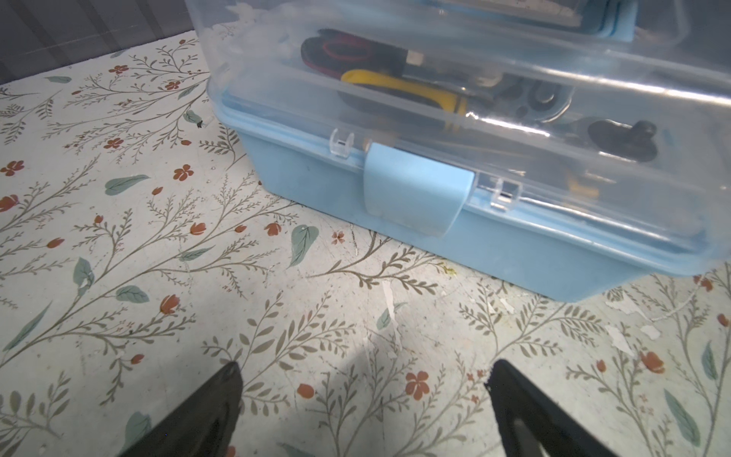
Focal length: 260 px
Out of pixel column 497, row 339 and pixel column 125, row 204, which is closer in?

Pixel column 497, row 339.

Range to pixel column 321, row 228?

19.6 centimeters.

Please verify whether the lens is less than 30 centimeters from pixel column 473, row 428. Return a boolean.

True

